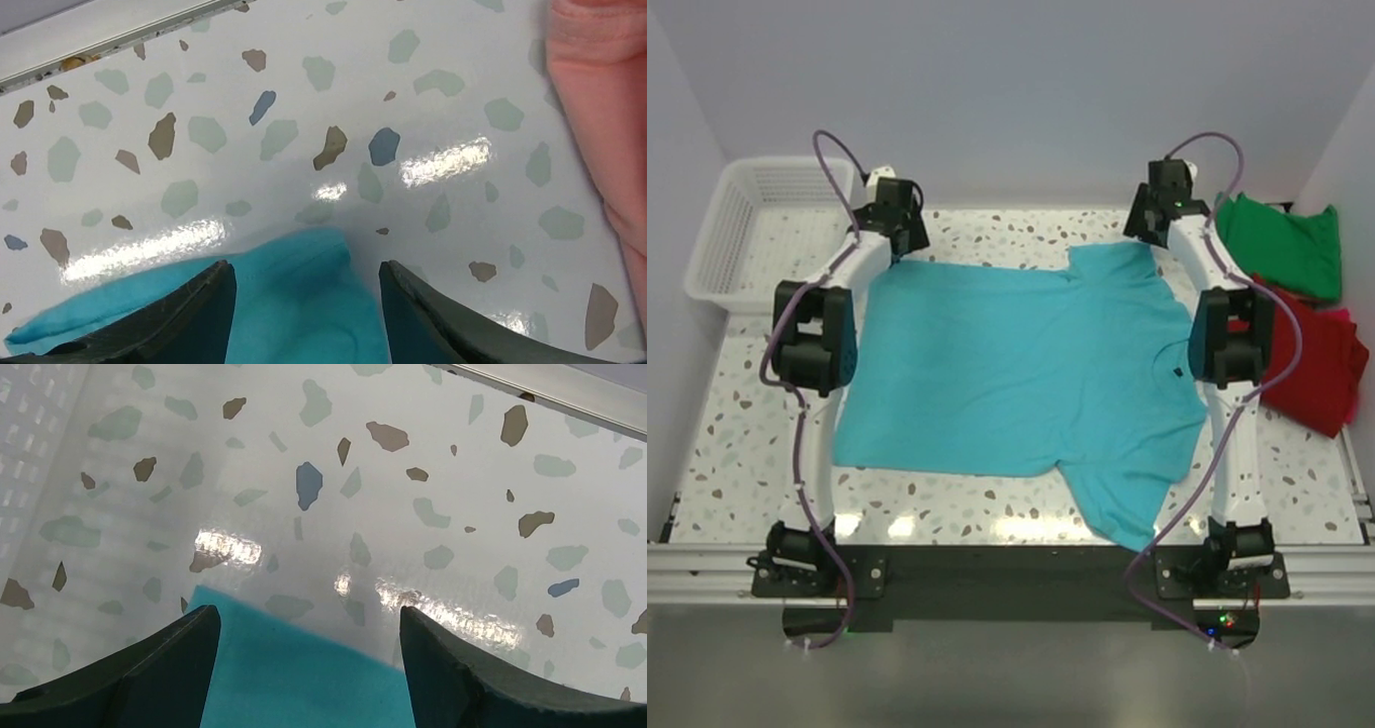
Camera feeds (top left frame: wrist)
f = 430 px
**Question:** does the gripper need to shift left to line up with the salmon-pink t-shirt @ 604,94
True or false?
**Answer:** False.

**Question:** Suppose you drive the end effector forward by 3 cm. Would you still come up short of the salmon-pink t-shirt @ 604,94? True or false?
**Answer:** True.

